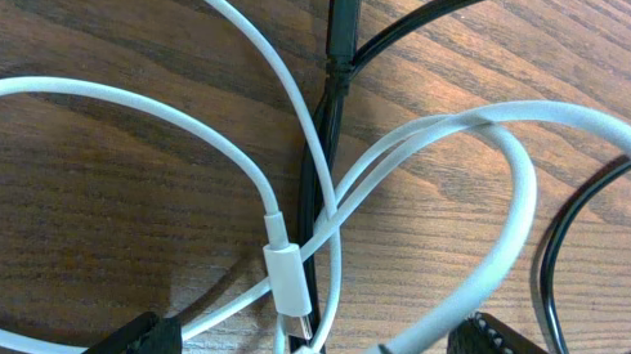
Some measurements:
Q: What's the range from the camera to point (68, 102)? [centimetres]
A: Roughly 9.3 cm.
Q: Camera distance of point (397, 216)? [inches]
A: Around 5.2 in.
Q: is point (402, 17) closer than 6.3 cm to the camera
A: nope
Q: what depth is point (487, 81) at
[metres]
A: That's 0.146 m.
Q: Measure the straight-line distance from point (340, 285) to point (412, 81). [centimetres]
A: I'd say 6.7 cm.
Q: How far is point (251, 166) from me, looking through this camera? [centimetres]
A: About 10.8 cm.
